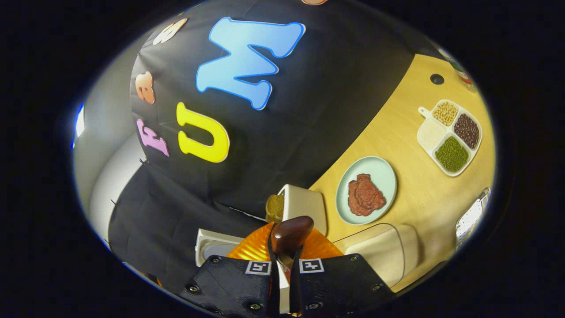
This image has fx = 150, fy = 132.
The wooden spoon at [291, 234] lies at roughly 8.3 centimetres from the camera.
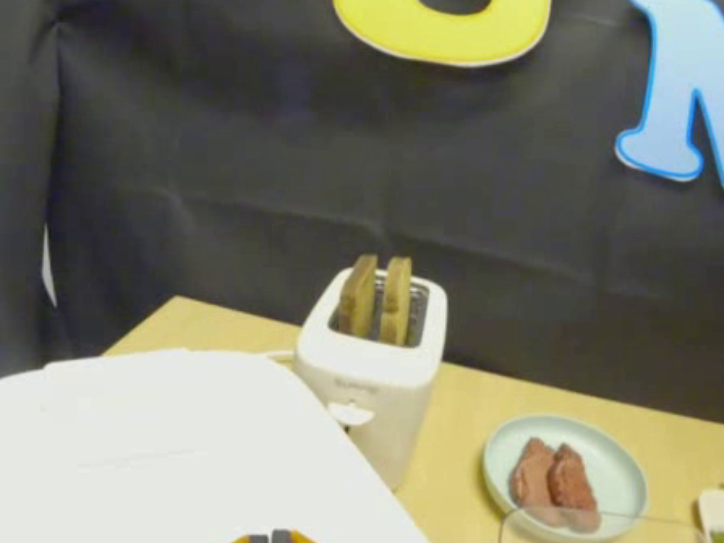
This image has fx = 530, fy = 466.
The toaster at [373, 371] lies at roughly 43.9 centimetres from the camera.
